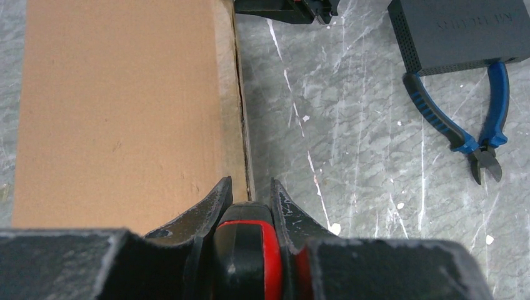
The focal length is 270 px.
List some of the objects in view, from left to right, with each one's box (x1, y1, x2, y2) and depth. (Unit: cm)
- brown cardboard box: [12, 0, 253, 234], 23.7 cm
- blue cutting pliers: [403, 62, 509, 184], 29.7 cm

